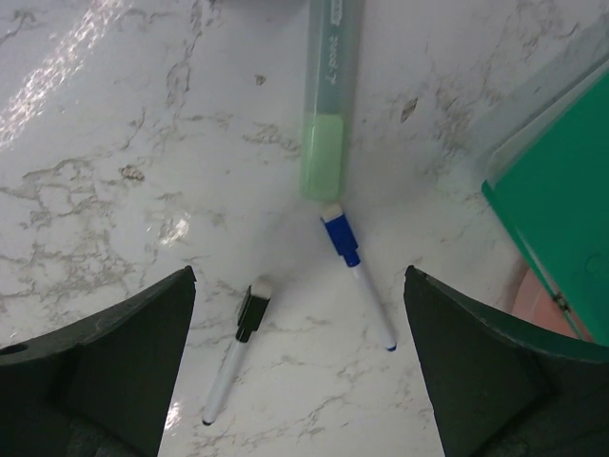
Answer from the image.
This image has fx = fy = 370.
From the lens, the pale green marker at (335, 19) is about 7.0 inches away.
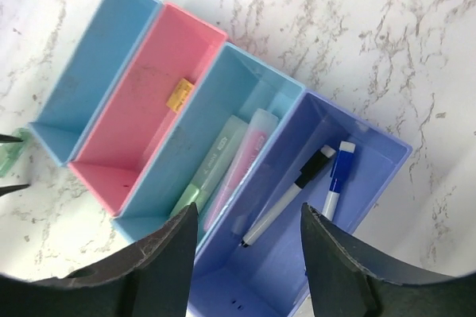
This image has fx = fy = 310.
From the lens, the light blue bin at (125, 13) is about 11.9 inches away.
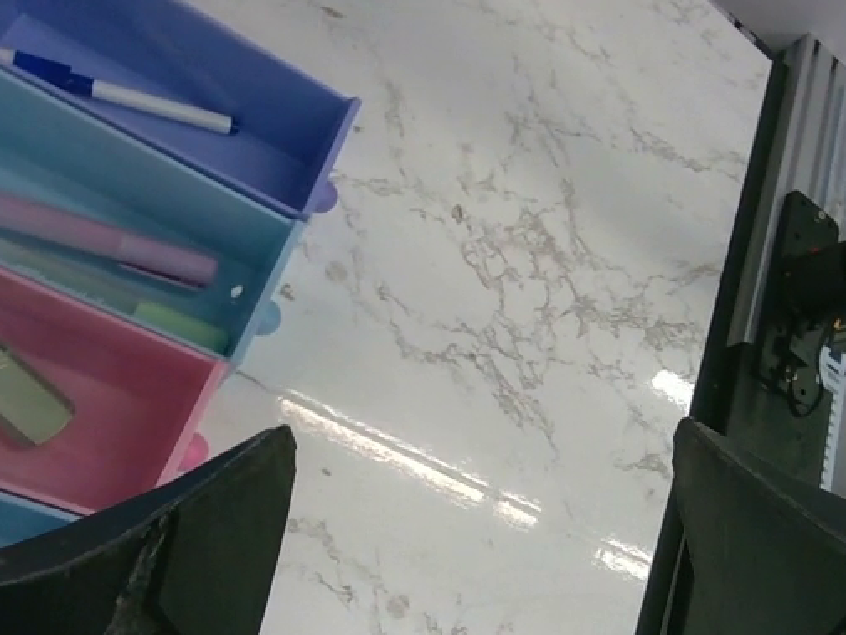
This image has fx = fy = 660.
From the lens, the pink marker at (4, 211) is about 11.5 inches away.
